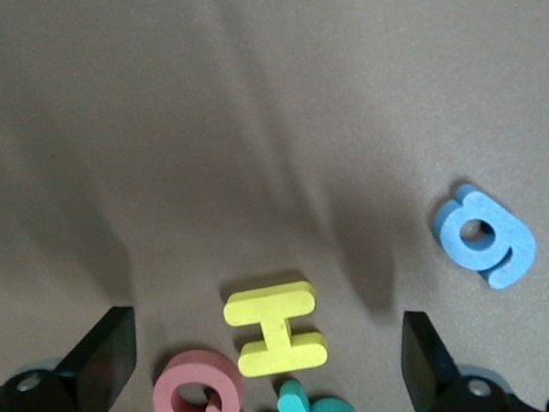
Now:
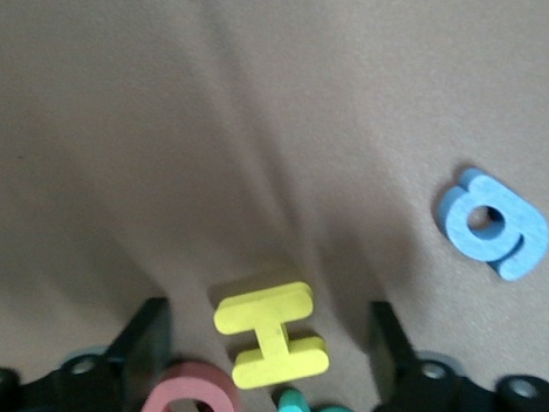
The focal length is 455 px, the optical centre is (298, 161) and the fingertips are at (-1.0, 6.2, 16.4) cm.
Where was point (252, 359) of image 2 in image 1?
[256, 350]
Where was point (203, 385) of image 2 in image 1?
[210, 371]
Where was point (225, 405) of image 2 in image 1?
[230, 391]
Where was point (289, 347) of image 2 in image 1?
[291, 341]
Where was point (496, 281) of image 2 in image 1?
[486, 289]
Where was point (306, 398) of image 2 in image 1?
[304, 388]
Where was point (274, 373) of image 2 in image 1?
[276, 364]
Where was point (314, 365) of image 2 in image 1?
[313, 358]
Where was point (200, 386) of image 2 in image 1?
[208, 372]
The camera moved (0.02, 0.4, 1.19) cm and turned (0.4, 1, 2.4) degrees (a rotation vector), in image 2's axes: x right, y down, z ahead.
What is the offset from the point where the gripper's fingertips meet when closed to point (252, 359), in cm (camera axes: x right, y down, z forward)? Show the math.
In image 1: (256, 350)
Lens distortion: small
Corrected for the turn = (256, 350) rotated by (-0.4, -1, -2.4) degrees = (256, 356)
Disparity in x = 256 − 252 = 4 px, too small to triangulate
Depth ≈ 14.6 cm
Right of the camera = (x − centre x) × depth ÷ focal length = (252 − 298) × 14.6 ÷ 455 = -1.5 cm
Down from the camera = (y − centre y) × depth ÷ focal length = (359 − 161) × 14.6 ÷ 455 = 6.4 cm
Offset = (right, down, depth) − fingertips = (-1.5, 6.4, 14.6) − (-1.0, 6.2, 16.4) = (-0.5, 0.2, -1.8) cm
Is that point where the fingertips would close? yes
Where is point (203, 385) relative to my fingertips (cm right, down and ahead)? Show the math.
In image 1: (210, 371)
Lens distortion: small
Corrected for the turn = (210, 371) rotated by (-0.4, -1, -2.4) degrees = (210, 379)
Disparity in x = 210 − 203 = 7 px, too small to triangulate
Depth ≈ 14.7 cm
Right of the camera = (x − centre x) × depth ÷ focal length = (203 − 298) × 14.7 ÷ 455 = -3.1 cm
Down from the camera = (y − centre y) × depth ÷ focal length = (385 − 161) × 14.7 ÷ 455 = 7.2 cm
Offset = (right, down, depth) − fingertips = (-3.1, 7.2, 14.7) − (-1.0, 6.2, 16.4) = (-2.1, 1.0, -1.7) cm
Is that point where the fingertips would close? maybe
